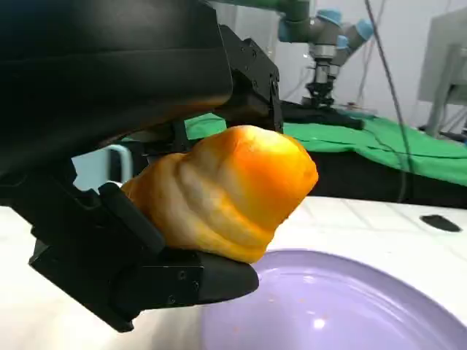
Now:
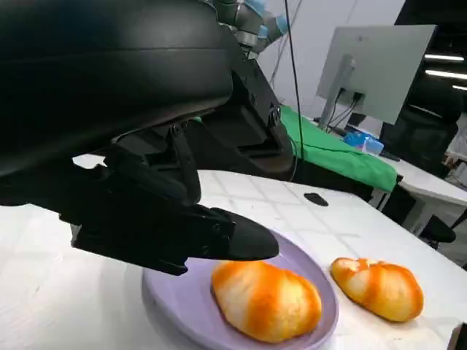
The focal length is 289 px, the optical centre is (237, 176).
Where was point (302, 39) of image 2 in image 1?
[390, 43]
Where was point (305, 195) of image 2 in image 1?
[423, 218]
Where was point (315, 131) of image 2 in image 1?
[423, 139]
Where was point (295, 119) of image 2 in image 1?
[395, 129]
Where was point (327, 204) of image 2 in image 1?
[458, 229]
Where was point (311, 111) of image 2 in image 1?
[413, 120]
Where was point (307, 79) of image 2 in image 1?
[403, 86]
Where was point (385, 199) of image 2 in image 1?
out of view
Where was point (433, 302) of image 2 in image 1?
out of view
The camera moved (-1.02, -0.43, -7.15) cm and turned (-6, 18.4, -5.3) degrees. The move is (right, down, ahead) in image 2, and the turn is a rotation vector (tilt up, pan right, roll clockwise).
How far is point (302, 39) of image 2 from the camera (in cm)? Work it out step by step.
Match in image 1: (390, 43)
Lens distortion: small
With the camera's turn undone = (390, 43) rotated by (6, -18.4, 5.3) degrees = (302, 32)
Parallax in y = 32 - 39 = -7 px, too small to triangulate
Depth by eye ~ 179.0 cm
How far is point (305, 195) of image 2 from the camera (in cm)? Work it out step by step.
Match in image 1: (423, 218)
Lens distortion: small
With the camera's turn undone = (423, 218) rotated by (6, -18.4, 5.3) degrees = (307, 194)
Parallax in x = 307 - 305 = 2 px, too small to triangulate
Depth by eye ~ 63.9 cm
